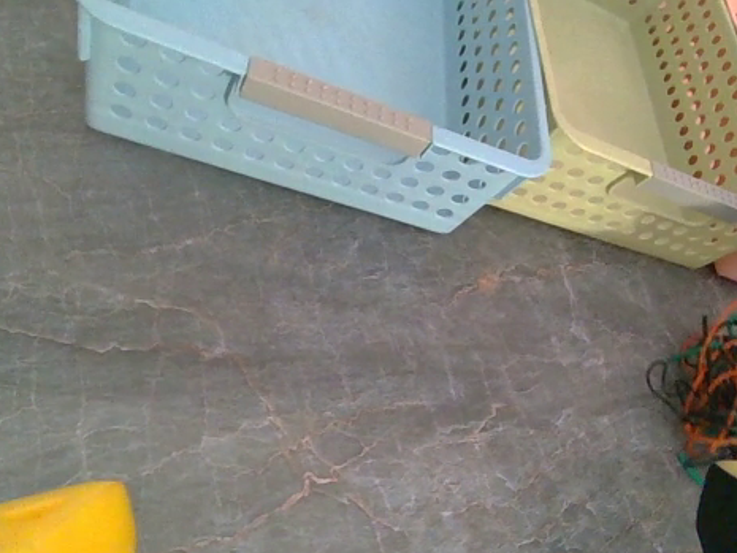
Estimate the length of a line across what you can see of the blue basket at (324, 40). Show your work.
Real span ≈ 21.6 cm
Opposite edges: (81, 57), (538, 57)
Span in pixels = 538 − 81 = 457 px
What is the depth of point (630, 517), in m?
0.328
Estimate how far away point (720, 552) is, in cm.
8.8
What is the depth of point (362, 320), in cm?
30.6
